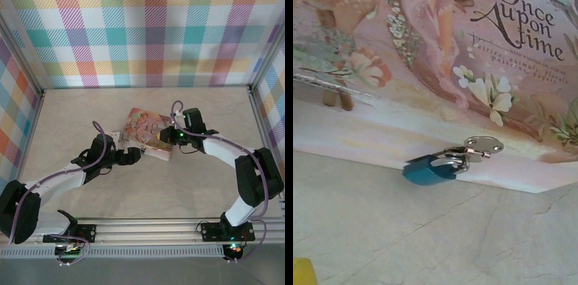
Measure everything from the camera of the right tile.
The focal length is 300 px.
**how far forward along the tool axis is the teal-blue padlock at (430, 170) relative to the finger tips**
approximately 0.086 meters

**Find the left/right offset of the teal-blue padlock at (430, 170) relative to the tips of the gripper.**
left by 0.017 meters

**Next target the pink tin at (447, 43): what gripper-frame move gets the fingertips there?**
left by 0.006 meters, then up by 0.058 meters, then forward by 0.094 meters

